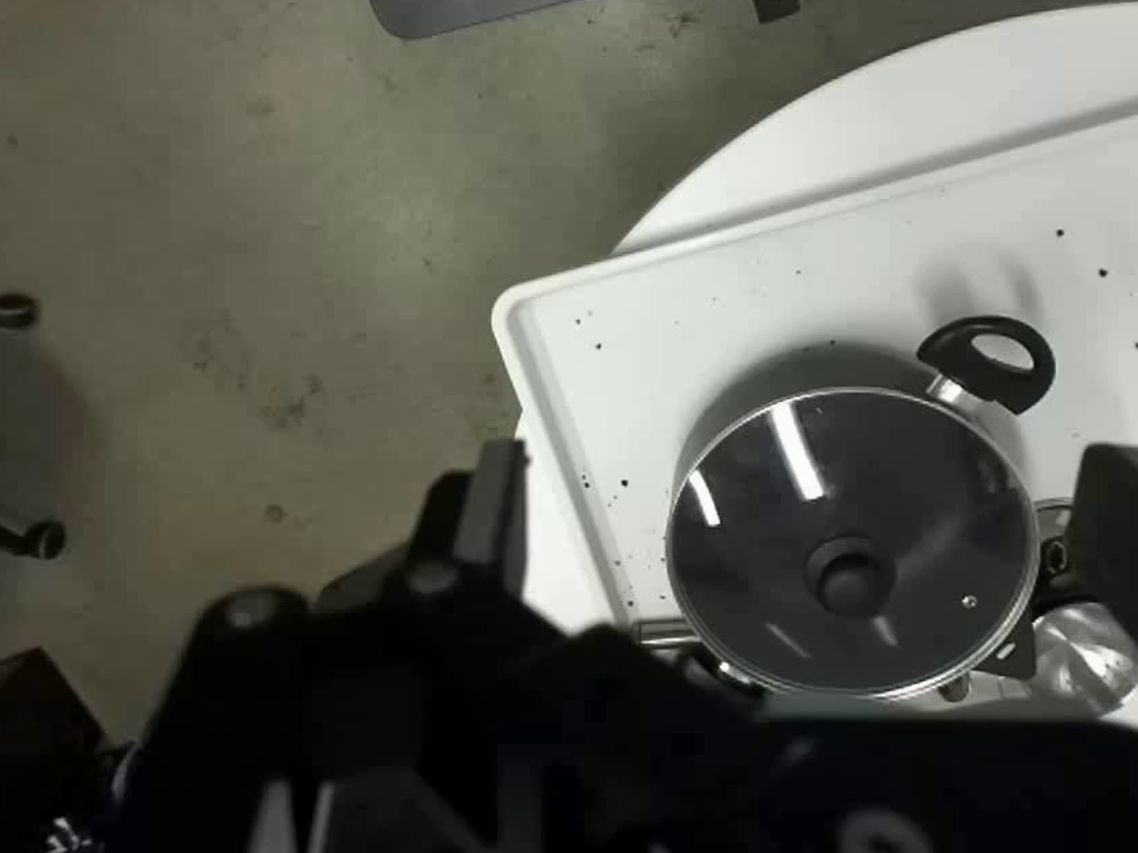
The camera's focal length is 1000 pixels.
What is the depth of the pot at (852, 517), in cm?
66.9
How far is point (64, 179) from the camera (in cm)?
158.7
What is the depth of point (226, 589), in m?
1.876
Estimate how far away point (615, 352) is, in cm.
77.9
